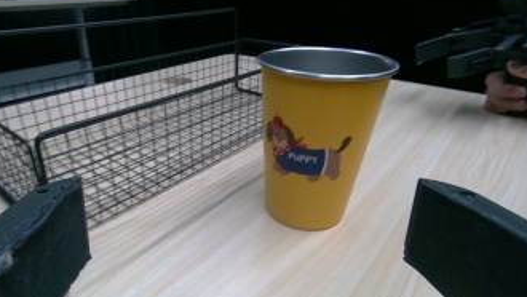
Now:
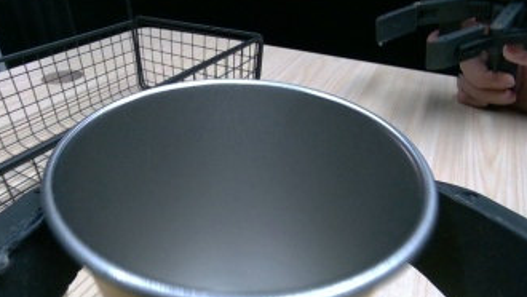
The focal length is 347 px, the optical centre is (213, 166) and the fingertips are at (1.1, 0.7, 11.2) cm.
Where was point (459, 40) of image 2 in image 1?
[470, 57]
